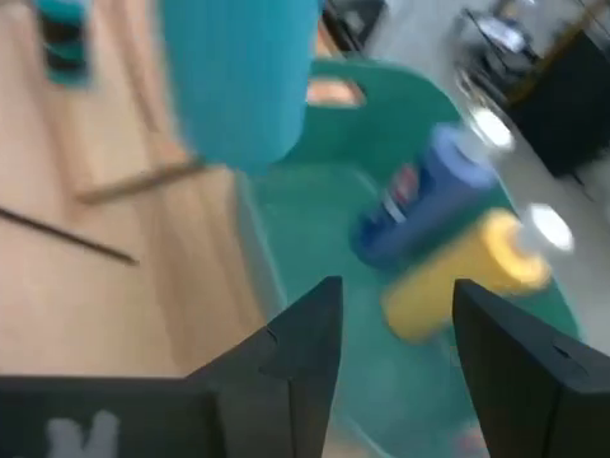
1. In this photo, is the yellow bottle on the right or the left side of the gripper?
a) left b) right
b)
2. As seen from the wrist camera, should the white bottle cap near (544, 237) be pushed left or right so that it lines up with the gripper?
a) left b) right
a)
